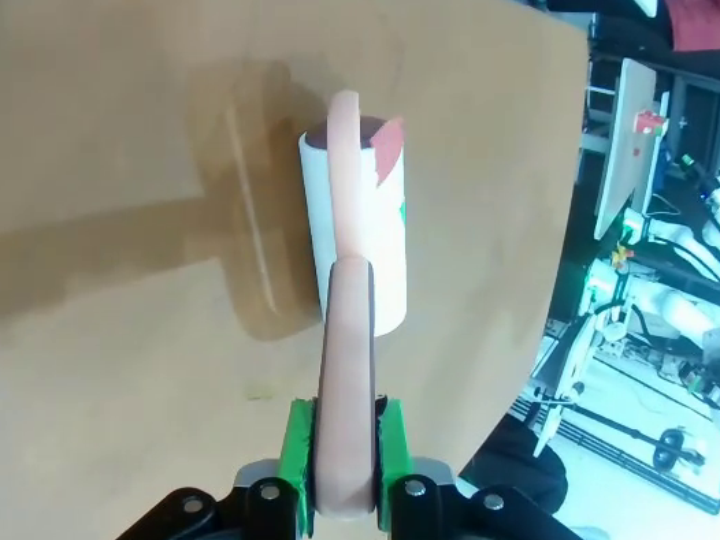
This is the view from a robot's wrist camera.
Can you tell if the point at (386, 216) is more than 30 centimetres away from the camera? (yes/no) No
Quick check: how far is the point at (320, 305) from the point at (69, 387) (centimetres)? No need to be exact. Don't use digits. Fourteen centimetres
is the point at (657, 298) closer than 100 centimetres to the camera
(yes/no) No
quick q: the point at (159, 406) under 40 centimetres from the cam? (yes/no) Yes
